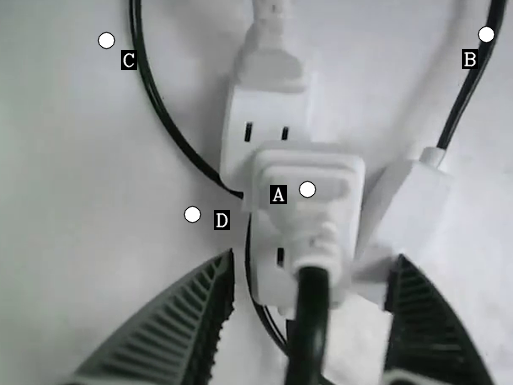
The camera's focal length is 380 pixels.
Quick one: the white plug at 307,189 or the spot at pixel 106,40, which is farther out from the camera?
spot at pixel 106,40
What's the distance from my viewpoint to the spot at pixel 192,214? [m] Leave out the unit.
0.16
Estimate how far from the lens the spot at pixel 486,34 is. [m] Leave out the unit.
0.14
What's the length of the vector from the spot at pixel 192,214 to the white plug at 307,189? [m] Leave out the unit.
0.07
